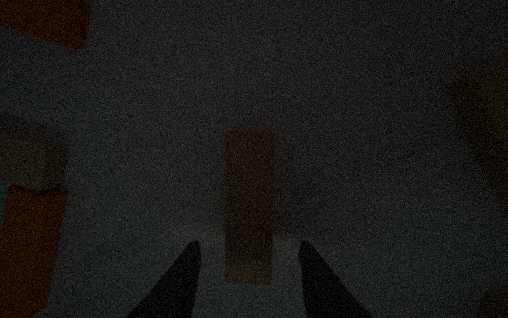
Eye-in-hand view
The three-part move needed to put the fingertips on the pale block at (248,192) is 0 mm left, 25 mm up and 17 mm forward.
